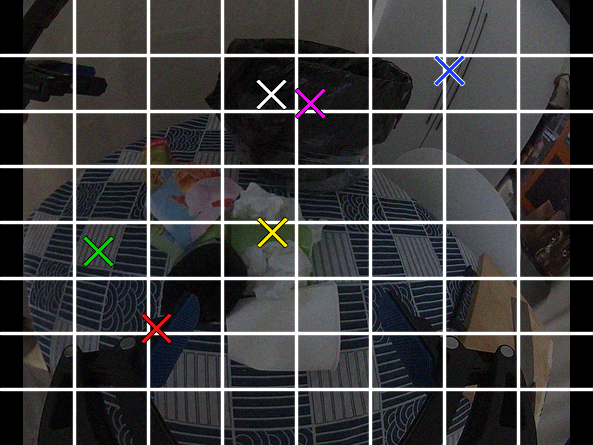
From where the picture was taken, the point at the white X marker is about 21 centimeters away.
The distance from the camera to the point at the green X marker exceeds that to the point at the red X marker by 14 centimeters.
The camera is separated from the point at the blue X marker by 79 centimeters.
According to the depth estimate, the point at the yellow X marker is 22 centimeters from the camera.
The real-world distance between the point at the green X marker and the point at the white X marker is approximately 27 centimeters.
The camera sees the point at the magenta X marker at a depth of 19 centimeters.
